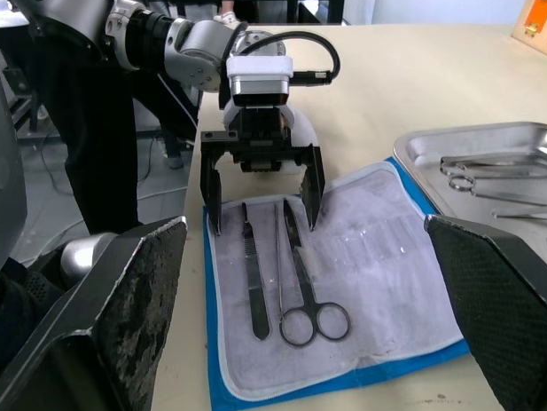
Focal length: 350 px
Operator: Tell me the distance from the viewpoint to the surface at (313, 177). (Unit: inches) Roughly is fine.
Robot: In this image, the depth of the surface at (313, 177) is roughly 11 in.
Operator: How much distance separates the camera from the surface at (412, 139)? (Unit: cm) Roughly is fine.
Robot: From the viewpoint of this photo, the surface at (412, 139) is 35 cm away.
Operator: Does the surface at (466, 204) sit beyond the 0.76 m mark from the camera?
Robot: No.
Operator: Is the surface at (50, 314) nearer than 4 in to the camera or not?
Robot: Yes.
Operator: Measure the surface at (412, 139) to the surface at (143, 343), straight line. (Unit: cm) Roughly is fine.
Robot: Between the surface at (412, 139) and the surface at (143, 343), the distance is 35 cm.
